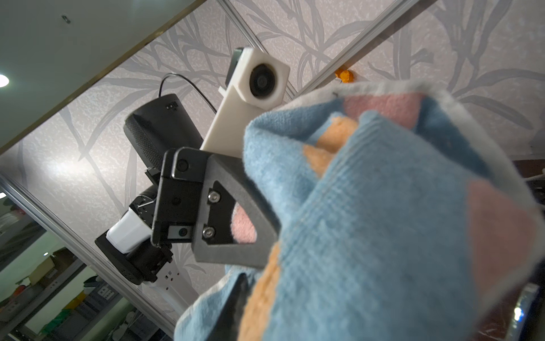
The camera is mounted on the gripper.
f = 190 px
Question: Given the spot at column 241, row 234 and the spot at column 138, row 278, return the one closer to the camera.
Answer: The spot at column 241, row 234 is closer.

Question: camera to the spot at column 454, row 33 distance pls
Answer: Close to 37.9 cm.

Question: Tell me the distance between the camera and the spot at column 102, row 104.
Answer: The camera is 73.3 cm from the spot at column 102, row 104.

